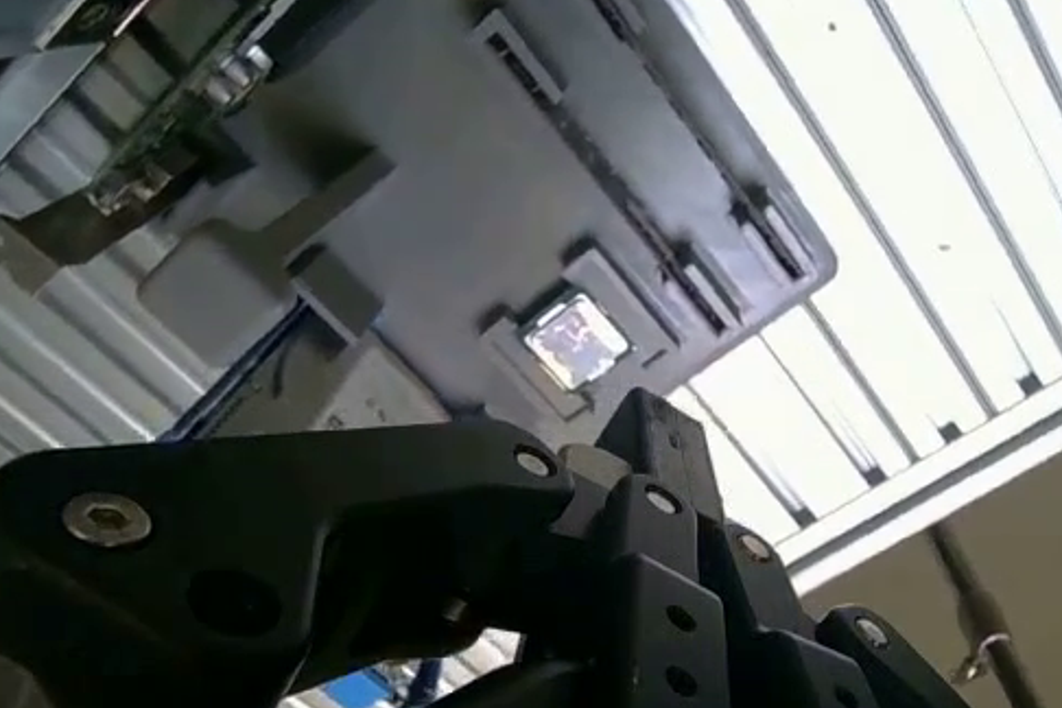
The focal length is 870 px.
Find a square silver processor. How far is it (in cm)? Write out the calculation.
Location: (575, 339)
Endpoints: (549, 309), (604, 375)
Apparent size = √((604 − 549)² + (375 − 309)²) = 86 px
Real size ≈ 3.5 cm
Distance from the camera = focal length × real size / apparent size = 870 × 3.5 / 86 = 35.4 cm
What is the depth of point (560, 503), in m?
0.110
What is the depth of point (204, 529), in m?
0.075
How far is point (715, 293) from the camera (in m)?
0.346
